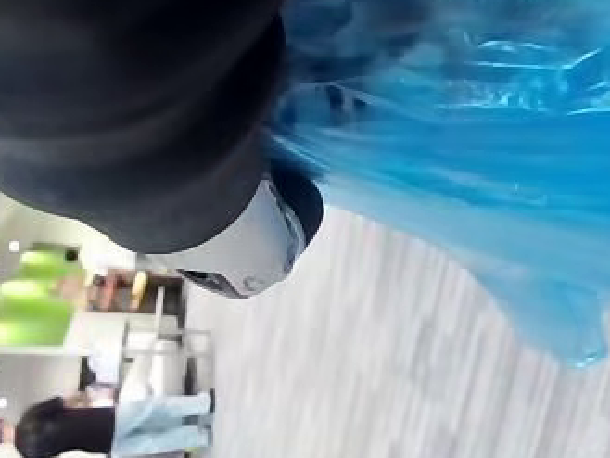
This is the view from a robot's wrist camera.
Q: Report the depth value at the point at (108, 26). A rough figure will do. Write numbers in words.
A: Eleven centimetres
Q: Work out how far the point at (609, 425) is from the point at (203, 41). A rough figure will do. Write numbers in words.
A: Ninety centimetres
Q: What margin of depth does the point at (599, 384) have over the point at (130, 43)? A rough figure will do. Write numbers in words.
A: Seventy-two centimetres
Q: Calculate the distance from the point at (128, 49) to the point at (406, 414). A rough figure will do. Write numbers in words.
A: One hundred thirty-two centimetres
Q: Determine whether the point at (609, 425) or the point at (128, 49) is closer to the camera.
A: The point at (128, 49)
